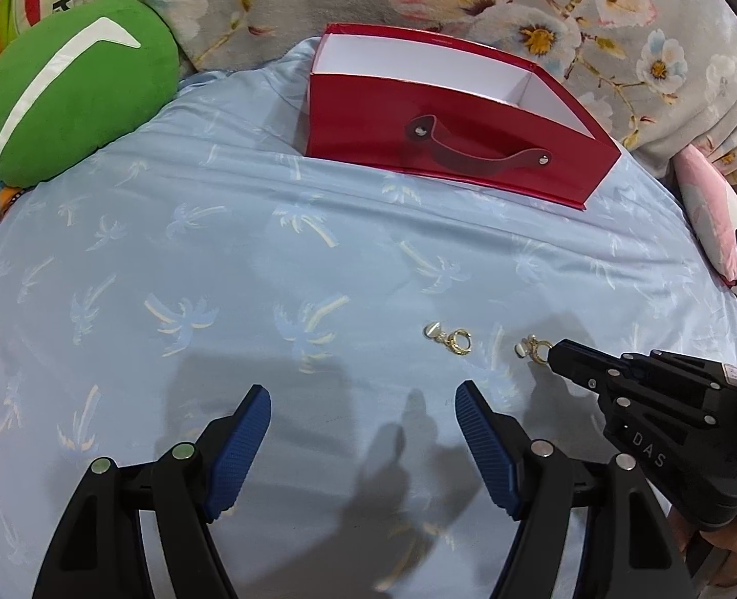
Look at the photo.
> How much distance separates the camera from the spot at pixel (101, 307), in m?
0.151 meters.
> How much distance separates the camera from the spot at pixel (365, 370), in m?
0.160 meters.
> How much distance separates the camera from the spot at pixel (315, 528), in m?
0.110 meters.
